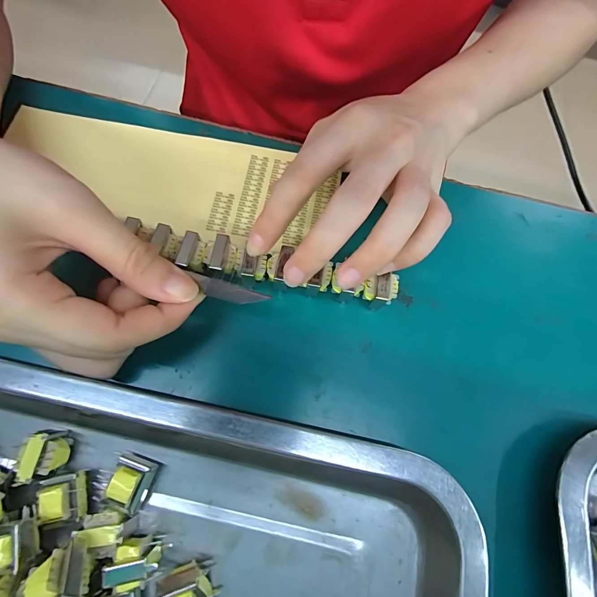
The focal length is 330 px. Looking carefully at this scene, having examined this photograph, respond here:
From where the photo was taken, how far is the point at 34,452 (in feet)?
0.470

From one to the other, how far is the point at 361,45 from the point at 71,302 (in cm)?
23.1

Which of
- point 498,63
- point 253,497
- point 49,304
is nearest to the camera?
point 49,304

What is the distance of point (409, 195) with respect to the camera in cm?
13.5

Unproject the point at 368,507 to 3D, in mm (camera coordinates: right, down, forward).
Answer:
(33, 99, 158)

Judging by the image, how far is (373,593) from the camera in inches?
5.86

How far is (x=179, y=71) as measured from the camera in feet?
3.862

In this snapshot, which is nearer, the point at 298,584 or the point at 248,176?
the point at 298,584

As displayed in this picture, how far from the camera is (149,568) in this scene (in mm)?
131

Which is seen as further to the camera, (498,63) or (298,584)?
(498,63)

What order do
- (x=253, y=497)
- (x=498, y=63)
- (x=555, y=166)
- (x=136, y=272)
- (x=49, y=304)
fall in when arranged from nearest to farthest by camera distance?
(x=49, y=304), (x=136, y=272), (x=253, y=497), (x=498, y=63), (x=555, y=166)

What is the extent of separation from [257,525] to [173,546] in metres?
0.039

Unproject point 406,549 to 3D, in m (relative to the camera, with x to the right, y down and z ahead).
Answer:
(0.050, 0.116, 0.153)

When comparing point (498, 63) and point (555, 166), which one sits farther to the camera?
point (555, 166)

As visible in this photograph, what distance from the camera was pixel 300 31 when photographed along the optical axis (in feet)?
0.702

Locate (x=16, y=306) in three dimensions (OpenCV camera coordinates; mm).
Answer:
(-95, 3, 112)

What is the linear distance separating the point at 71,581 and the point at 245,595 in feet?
0.231

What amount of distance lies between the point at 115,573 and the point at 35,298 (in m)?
0.110

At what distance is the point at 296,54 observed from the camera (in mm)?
225

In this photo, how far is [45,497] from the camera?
139 mm

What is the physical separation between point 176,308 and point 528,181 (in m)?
0.791

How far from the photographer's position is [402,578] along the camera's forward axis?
5.93 inches
